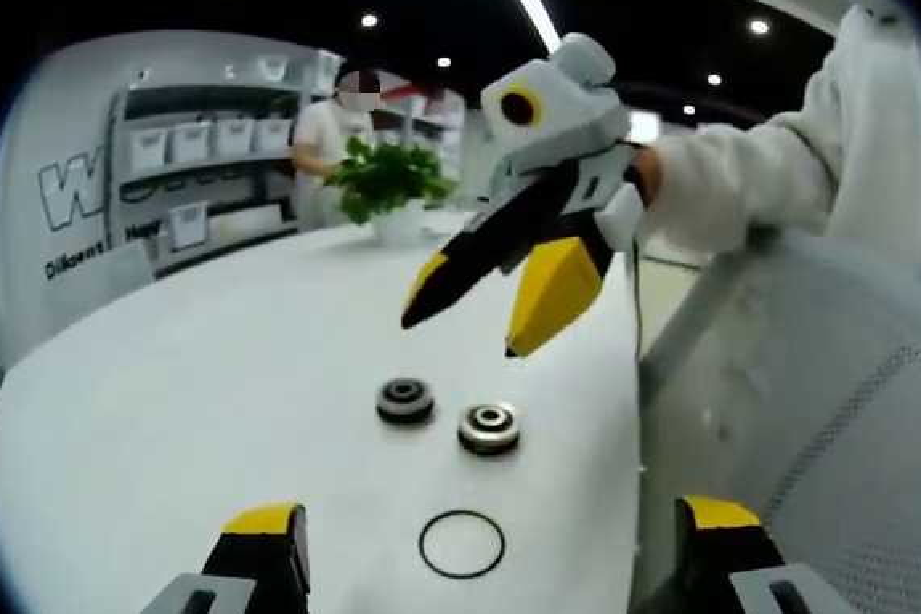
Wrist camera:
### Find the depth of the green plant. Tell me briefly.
I'd estimate 74.4 centimetres.

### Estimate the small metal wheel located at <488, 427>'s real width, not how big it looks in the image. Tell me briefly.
Around 3.8 centimetres across.

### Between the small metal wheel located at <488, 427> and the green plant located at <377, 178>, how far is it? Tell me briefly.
Just about 76.0 centimetres.

